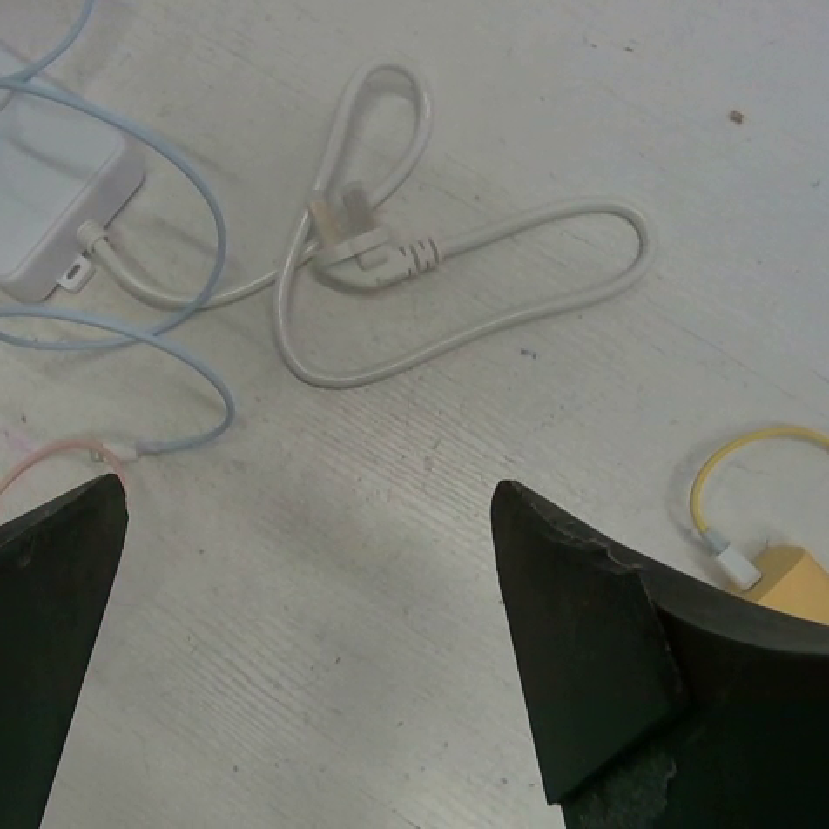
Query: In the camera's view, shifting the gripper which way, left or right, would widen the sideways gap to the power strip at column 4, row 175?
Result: right
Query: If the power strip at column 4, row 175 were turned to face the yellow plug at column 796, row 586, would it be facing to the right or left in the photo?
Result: right
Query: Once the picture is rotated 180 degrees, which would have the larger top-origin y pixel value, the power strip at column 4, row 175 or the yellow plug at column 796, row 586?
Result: the power strip
